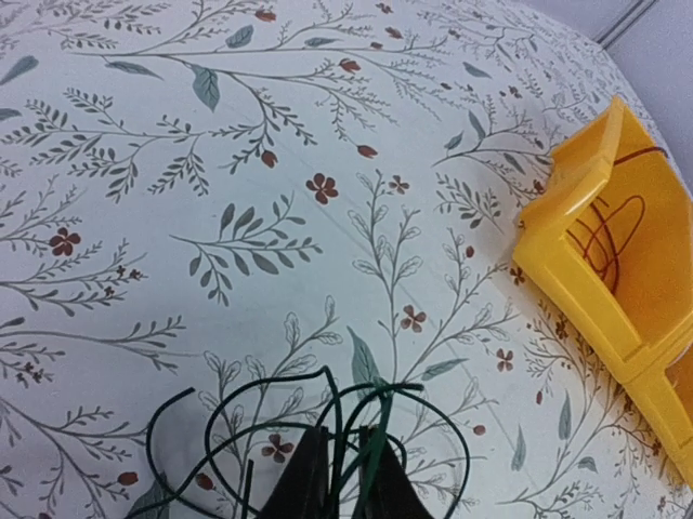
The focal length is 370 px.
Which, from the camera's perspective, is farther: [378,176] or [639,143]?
[639,143]

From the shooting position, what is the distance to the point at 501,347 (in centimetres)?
18.8

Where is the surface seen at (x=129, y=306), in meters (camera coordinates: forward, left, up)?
(0.134, 0.088, -0.021)

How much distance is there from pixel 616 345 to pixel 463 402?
10.4cm

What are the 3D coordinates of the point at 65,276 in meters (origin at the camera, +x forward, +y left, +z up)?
(0.127, 0.119, -0.009)

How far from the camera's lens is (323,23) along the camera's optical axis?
0.787 ft

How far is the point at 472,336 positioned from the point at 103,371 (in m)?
0.175

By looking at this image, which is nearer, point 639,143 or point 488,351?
point 488,351

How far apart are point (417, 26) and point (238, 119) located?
0.206 metres

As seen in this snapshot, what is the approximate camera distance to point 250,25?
215 millimetres

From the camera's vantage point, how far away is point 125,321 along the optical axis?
0.131 meters

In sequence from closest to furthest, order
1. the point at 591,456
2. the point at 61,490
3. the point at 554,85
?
the point at 61,490
the point at 591,456
the point at 554,85

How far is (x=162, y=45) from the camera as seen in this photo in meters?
0.186

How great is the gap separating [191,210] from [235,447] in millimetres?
104

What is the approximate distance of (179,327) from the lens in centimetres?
13.8

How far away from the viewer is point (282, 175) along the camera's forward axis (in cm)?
18.0

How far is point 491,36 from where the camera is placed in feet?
1.092
